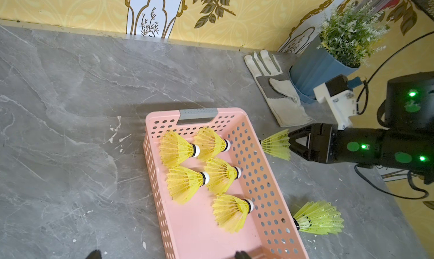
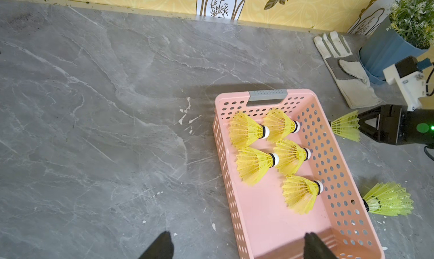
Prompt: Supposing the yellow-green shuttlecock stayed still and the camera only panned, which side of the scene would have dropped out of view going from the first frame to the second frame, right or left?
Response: right

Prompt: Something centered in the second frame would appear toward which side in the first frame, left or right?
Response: left

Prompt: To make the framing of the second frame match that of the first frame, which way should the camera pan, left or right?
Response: right

